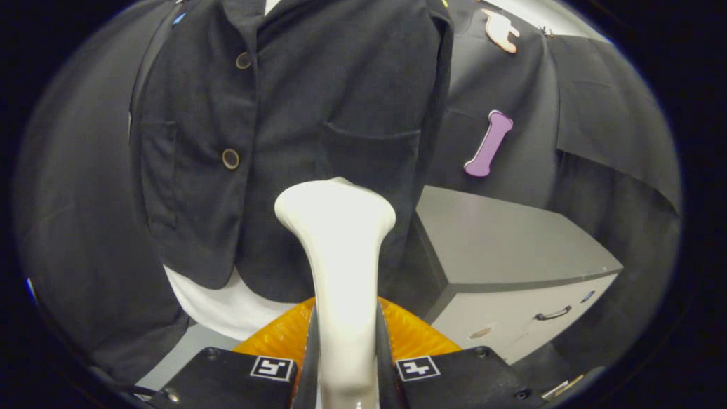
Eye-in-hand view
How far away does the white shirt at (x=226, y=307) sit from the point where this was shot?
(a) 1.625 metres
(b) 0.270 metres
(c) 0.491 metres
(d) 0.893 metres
b
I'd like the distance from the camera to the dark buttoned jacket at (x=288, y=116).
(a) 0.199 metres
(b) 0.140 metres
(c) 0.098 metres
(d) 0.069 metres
a
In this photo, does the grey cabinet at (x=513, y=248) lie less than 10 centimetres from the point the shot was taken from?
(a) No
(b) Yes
a
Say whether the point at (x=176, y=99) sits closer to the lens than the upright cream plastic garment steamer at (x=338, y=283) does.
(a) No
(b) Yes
a
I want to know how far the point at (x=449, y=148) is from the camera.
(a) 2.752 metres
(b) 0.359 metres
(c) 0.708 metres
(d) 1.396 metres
c
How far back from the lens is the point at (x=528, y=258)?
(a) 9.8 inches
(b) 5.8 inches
a
